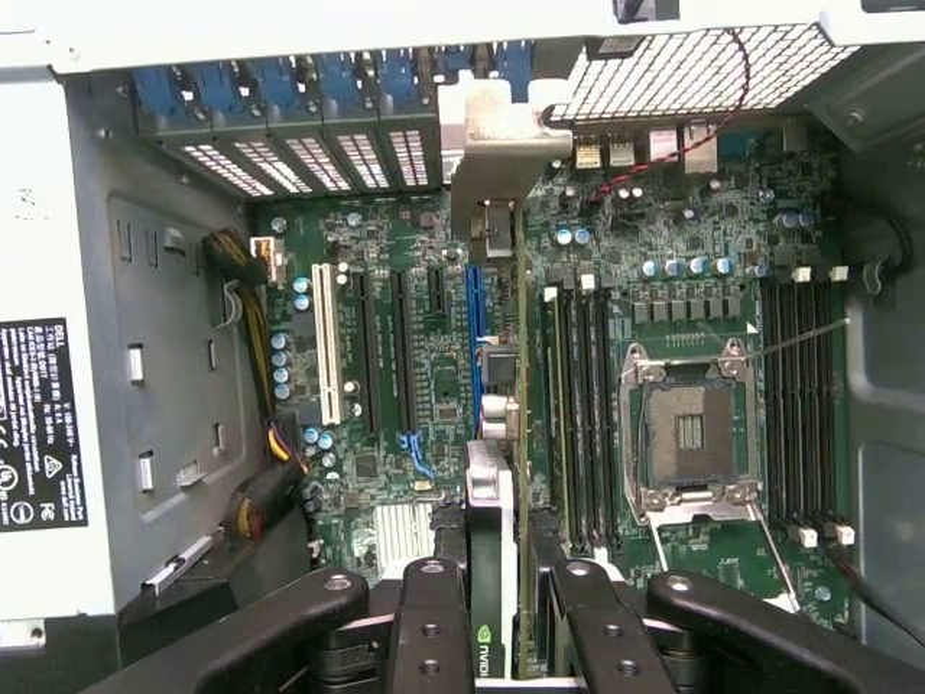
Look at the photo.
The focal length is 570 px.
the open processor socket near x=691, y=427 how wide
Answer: Around 7.6 cm
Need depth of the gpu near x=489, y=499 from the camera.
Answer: Around 13.8 cm
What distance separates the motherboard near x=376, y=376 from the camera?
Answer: Around 31.3 cm
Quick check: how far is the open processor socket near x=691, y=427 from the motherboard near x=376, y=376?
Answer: Around 17.8 cm
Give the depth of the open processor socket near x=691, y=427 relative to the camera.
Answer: Around 31.8 cm
